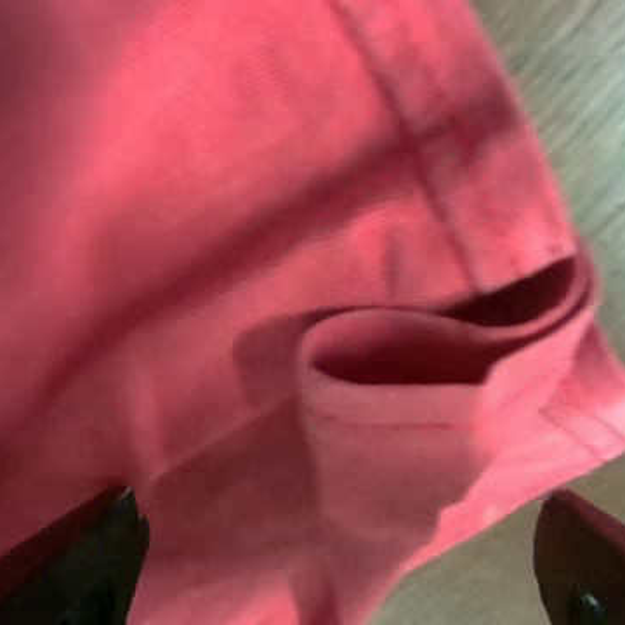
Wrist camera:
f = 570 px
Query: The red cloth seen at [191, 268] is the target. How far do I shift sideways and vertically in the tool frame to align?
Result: left 2.3 centimetres, then up 4.0 centimetres
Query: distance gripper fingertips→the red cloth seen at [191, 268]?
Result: ~4.8 centimetres
